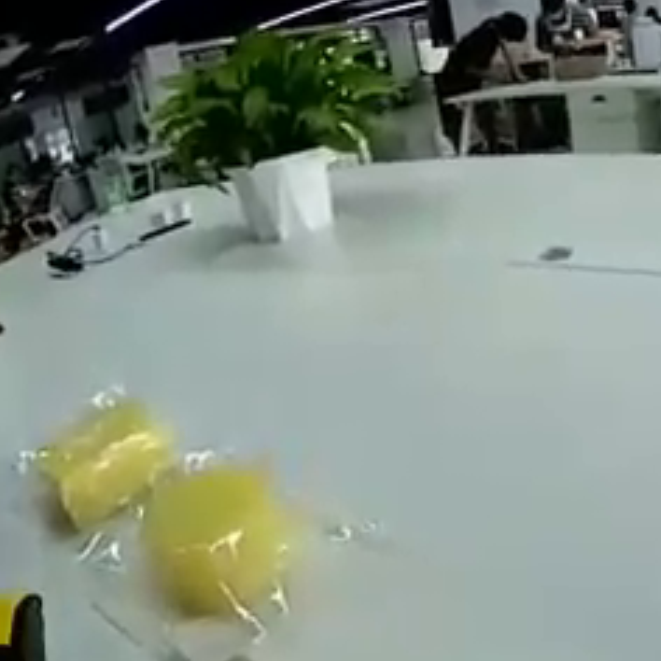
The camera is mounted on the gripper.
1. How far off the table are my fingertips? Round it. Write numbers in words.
four inches
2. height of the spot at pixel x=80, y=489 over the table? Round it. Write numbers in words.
one inch
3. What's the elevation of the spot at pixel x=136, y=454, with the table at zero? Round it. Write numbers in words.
one inch
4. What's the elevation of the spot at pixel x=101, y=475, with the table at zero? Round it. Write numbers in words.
one inch
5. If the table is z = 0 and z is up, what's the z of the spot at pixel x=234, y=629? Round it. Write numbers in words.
zero inches
